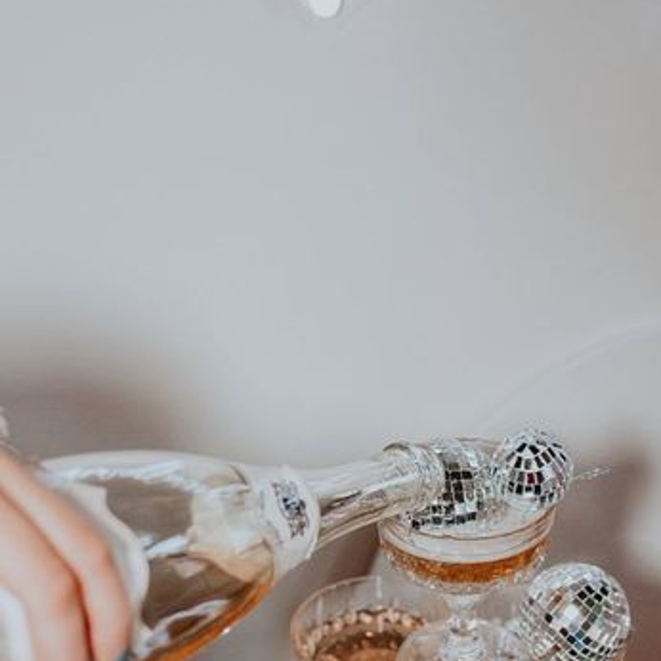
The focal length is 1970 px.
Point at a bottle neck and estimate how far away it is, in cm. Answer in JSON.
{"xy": [341, 497], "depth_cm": 93.1}
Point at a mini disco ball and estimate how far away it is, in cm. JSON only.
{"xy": [574, 618], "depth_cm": 103.6}
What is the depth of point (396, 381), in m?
1.21
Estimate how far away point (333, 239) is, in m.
1.15
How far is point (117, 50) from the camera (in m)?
1.09
